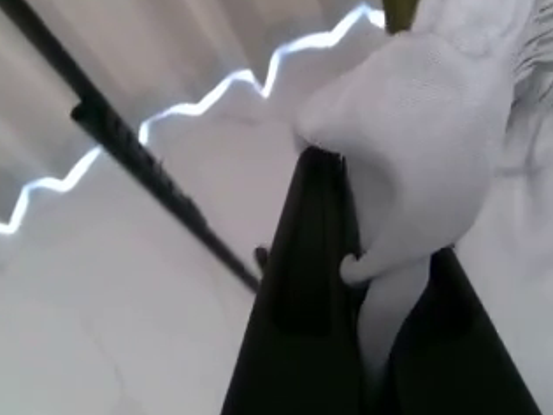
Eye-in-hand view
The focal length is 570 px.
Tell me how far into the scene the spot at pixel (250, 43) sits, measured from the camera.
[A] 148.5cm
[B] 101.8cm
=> A
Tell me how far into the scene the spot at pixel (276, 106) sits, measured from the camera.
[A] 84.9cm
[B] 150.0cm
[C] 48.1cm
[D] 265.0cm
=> B
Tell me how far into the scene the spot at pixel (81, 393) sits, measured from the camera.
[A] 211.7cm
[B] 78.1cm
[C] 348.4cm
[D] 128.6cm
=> D
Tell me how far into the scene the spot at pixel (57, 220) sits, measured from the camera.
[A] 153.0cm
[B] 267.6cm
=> A
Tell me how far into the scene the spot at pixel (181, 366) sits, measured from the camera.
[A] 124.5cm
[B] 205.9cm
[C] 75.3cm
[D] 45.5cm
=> A
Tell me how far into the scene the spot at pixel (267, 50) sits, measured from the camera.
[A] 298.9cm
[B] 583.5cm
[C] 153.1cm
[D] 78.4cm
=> C
